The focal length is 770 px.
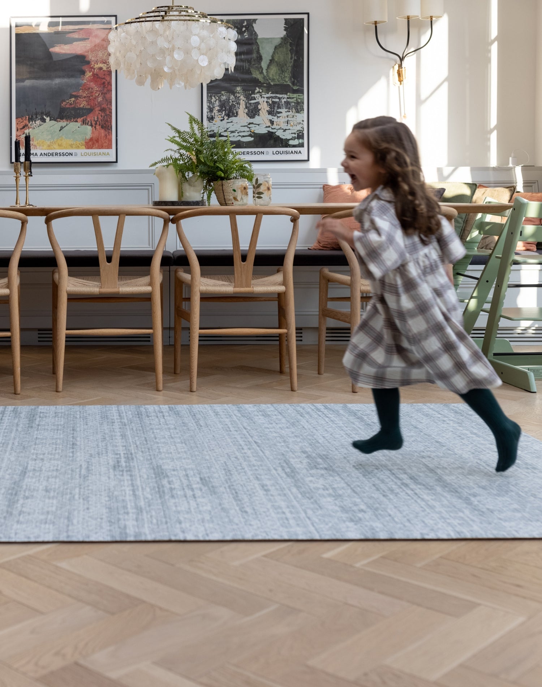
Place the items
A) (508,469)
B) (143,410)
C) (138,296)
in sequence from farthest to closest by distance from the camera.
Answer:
(138,296)
(143,410)
(508,469)

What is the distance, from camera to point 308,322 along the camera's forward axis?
15.1 feet

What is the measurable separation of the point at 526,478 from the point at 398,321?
52cm

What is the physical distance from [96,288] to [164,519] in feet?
5.39

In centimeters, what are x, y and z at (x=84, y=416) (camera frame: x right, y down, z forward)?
(-66, 26, 273)

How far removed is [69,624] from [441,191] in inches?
145

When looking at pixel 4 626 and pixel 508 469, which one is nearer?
pixel 4 626

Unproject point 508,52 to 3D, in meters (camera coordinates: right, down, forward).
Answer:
(1.62, -1.98, 5.25)

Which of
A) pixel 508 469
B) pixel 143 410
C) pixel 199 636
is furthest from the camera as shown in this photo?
pixel 143 410

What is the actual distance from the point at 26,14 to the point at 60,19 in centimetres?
23

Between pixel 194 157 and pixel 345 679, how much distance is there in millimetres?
3092

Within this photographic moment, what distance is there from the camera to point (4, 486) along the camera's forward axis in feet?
6.31

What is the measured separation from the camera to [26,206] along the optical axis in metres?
3.50

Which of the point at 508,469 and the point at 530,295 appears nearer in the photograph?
the point at 508,469

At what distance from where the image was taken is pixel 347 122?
528 centimetres

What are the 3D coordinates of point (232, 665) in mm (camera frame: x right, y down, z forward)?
(-56, 471, 1129)

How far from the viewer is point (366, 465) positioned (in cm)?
212

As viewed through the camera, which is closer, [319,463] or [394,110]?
[319,463]

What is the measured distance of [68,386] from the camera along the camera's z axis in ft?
11.0

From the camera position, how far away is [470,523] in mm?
1693

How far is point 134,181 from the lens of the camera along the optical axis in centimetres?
497

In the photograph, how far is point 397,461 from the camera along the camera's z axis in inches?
84.8

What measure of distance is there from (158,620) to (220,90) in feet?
14.7
